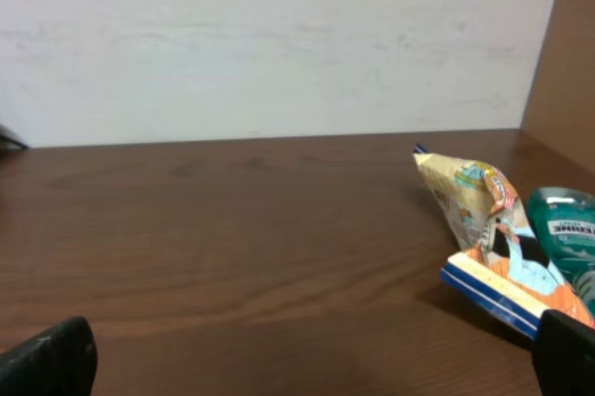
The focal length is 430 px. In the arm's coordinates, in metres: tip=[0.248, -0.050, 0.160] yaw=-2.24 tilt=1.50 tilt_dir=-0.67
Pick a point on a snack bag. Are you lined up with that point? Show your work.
Snack bag: at (477, 200)
Spot straight below the gripper: below the image
Gap right in the image ≈ 0.144 m
Gap up in the image ≈ 0.249 m
Image right, in the arm's axes = (cos(yaw), sin(yaw)) = (cos(-2.24), sin(-2.24)) = (-0.620, -0.784)
Image up, in the arm's axes = (-sin(yaw), cos(yaw)) = (0.784, -0.620)
Move = gap right × image right + gap up × image up = 0.144 × (-0.620, -0.784) + 0.249 × (0.784, -0.620) = (0.106, -0.267) m
Target = tip + move = (0.248, -0.050) + (0.106, -0.267) = (0.354, -0.317) m
Length of the move = √(0.106² + (-0.267)²) = 0.287 m
Lined up (within 0.02 m)? 0.287 ≥ 0.02, so no
